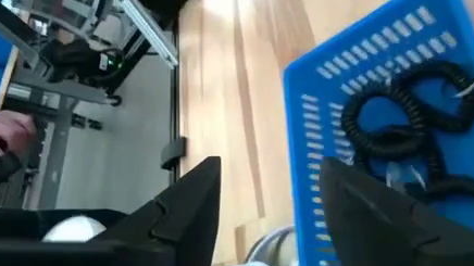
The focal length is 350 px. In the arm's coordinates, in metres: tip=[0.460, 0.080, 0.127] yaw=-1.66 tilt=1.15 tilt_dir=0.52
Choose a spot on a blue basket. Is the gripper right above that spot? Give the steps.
Blue basket: at (416, 32)
Where the gripper would land: (465, 222)
Offset right in the picture ≈ 0.016 m, after correcting for the viewing angle (in raw pixels, the point is left of the landing spot)
Offset up in the picture ≈ 0.099 m
Picture right, in the arm's axes = (cos(yaw), sin(yaw)) = (cos(-1.66), sin(-1.66)) = (-0.089, -0.996)
Picture up, in the arm's axes = (-sin(yaw), cos(yaw)) = (0.996, -0.089)
Move = offset right × picture right + offset up × picture up = 0.016 × (-0.089, -0.996) + 0.099 × (0.996, -0.089) = (0.097, -0.025) m
Goal = tip + move = (0.460, 0.080) + (0.097, -0.025) = (0.557, 0.055) m
Distance to move = √(0.097² + (-0.025)²) = 0.100 m
Lined up (within 0.02 m)? 0.100 ≥ 0.02, so no
